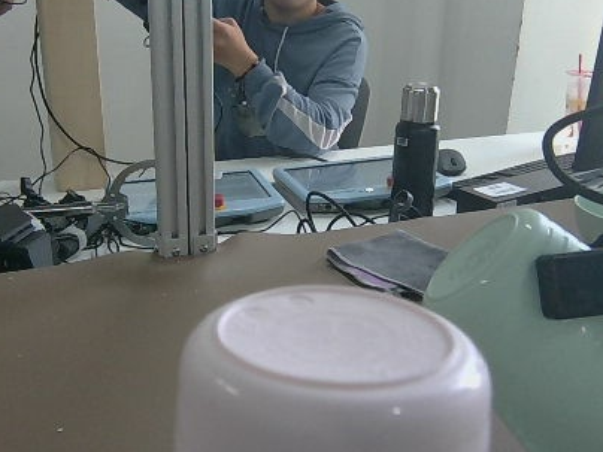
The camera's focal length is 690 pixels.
Estimate the camera's range to the spot at [132, 224].
A. 1111 mm B. 1673 mm
A
Give me the range from the camera to the spot at [103, 340].
A. 143 mm B. 299 mm C. 622 mm D. 69 mm
C
Along the viewing direction, how far away is the spot at [490, 14]?
A. 5344 mm B. 2618 mm
B
Estimate how far from the lens the spot at [38, 357] is.
A. 593 mm B. 317 mm
A
